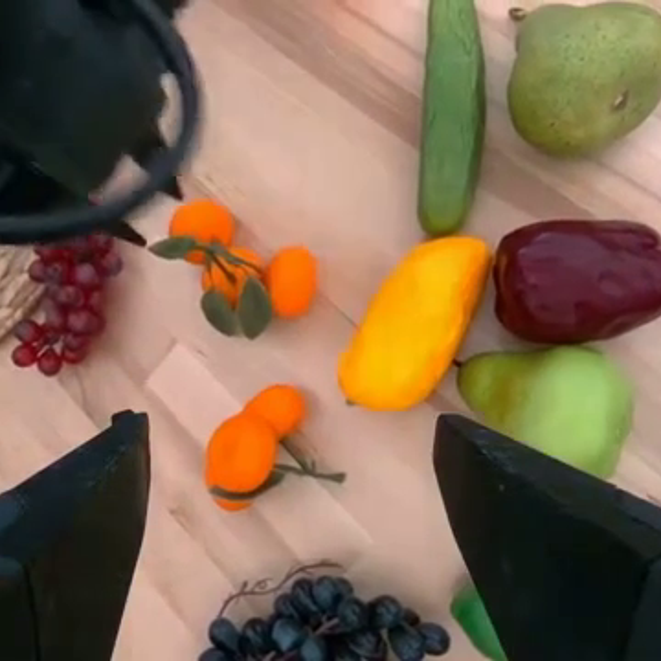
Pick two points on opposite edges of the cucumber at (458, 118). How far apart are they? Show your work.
Real size ~ 3.5 cm
Opposite edges: (423, 116), (483, 120)
Size in pixels = sqrt((483 - 423)**2 + (120 - 116)**2) = 60 px
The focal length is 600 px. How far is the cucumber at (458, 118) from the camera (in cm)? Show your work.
Depth = focal length * real size / size in pixels = 600 * 3.5 / 60 = 35.0 cm
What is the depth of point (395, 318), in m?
0.333
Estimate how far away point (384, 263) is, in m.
0.387
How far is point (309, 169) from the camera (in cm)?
41.2
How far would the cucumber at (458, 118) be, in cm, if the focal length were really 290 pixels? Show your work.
Depth = focal length * real size / size in pixels = 290 * 3.5 / 60 = 16.9 cm
